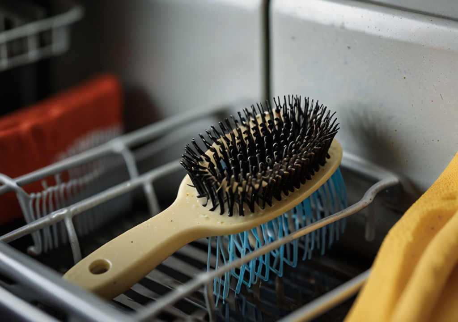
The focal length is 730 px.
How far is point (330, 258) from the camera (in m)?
0.56
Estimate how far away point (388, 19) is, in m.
0.49
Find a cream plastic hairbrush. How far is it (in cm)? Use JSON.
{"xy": [203, 218], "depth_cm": 45.7}
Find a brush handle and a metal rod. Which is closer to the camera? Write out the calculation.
Brush handle: pixel (134, 252), depth ≈ 43.4 cm
Metal rod: pixel (73, 239), depth ≈ 48.5 cm
Comparison: 43.4 < 48.5
Closer to the camera: brush handle
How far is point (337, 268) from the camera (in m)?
0.55
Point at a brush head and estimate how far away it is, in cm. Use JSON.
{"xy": [261, 154], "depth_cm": 46.5}
